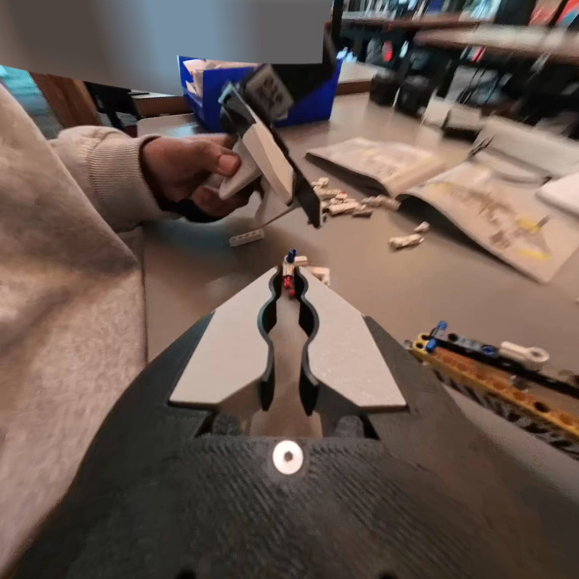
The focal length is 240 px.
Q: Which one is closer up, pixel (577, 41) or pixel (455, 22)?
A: pixel (577, 41)
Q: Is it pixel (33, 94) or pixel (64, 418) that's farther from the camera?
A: pixel (33, 94)
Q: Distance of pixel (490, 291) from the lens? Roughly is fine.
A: roughly 23 cm
